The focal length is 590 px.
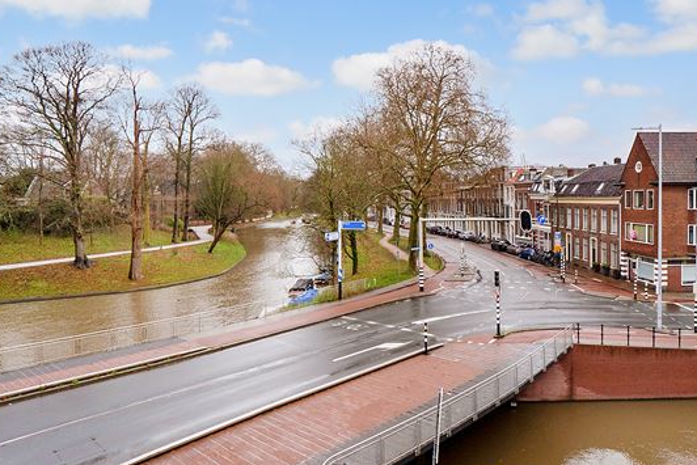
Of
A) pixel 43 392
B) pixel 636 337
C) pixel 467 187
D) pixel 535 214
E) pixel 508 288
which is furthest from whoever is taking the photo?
pixel 535 214

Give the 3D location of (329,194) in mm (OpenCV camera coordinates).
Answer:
(-1274, -2646, 40868)

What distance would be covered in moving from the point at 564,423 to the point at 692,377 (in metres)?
6.11

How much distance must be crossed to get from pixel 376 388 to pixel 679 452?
9233 mm

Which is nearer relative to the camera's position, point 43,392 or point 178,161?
point 43,392

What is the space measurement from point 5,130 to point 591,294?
39.9 m

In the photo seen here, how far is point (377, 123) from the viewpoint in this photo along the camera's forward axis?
5050 cm

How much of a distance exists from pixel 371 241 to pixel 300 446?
2133 inches

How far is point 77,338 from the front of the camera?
22.5 m

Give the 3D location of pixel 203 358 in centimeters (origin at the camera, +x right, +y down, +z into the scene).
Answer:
(-527, 461, 2195)

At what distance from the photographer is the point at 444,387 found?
1767 centimetres

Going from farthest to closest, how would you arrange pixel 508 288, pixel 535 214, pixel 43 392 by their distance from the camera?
pixel 535 214 → pixel 508 288 → pixel 43 392

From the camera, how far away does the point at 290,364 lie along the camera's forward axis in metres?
20.7

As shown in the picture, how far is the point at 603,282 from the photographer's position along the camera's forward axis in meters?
42.0

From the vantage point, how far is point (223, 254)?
196ft

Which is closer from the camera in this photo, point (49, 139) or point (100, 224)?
point (49, 139)

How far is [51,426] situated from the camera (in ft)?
51.7

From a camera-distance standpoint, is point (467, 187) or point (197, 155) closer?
point (467, 187)

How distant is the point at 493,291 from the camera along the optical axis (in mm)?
36740

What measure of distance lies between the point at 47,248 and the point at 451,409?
46.5 meters

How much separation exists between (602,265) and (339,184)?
22941 millimetres

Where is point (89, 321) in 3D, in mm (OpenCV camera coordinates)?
(-13889, 4798, 32726)

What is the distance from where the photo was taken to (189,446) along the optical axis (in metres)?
14.3
